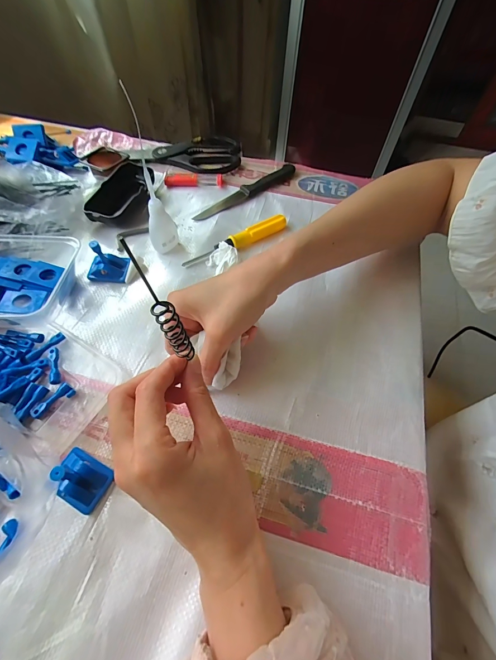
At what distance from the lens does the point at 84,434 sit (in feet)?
0.89

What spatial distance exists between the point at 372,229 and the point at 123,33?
1.15m

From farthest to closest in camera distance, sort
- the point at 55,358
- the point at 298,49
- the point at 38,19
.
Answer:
the point at 298,49 → the point at 38,19 → the point at 55,358

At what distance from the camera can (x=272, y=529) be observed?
23.9 centimetres

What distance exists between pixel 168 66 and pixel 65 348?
1.34m

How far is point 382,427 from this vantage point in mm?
277

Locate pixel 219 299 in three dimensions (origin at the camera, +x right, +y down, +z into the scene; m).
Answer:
(-0.023, -0.025, 0.252)

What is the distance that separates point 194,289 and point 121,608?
0.763 ft

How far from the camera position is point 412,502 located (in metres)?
0.25

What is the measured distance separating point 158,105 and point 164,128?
0.08 meters

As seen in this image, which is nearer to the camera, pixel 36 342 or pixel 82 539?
pixel 82 539

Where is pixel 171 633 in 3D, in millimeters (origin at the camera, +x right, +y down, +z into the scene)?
(-50, 198, 207)

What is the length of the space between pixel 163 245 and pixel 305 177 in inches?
9.81

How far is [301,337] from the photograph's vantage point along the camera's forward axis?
326 mm

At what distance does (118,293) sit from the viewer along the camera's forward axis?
35.0 cm

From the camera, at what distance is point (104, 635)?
0.674 ft

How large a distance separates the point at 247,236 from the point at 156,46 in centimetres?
120.3

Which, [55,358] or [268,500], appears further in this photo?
[55,358]

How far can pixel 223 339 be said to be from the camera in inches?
9.82

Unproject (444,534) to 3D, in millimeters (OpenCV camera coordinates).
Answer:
(206, 214, 335)

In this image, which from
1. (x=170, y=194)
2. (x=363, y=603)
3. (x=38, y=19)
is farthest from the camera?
(x=38, y=19)

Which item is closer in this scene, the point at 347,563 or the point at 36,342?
the point at 347,563

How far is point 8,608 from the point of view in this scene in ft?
0.70
